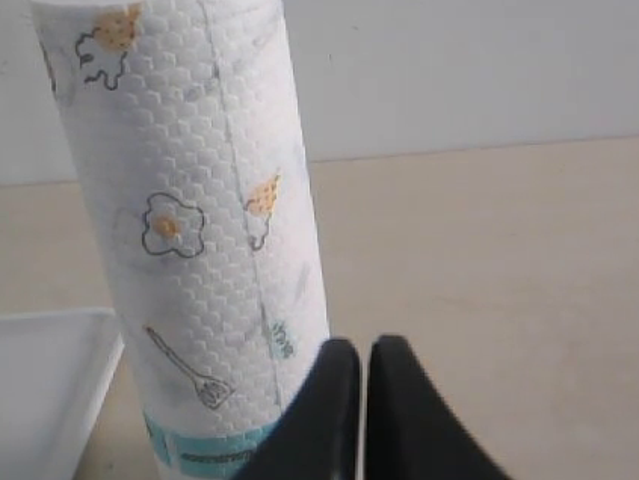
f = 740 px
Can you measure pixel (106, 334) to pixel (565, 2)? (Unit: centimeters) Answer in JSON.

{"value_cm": 45.3}

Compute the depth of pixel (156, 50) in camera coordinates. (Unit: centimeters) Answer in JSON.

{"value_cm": 22.1}

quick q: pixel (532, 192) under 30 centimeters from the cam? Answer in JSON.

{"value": false}

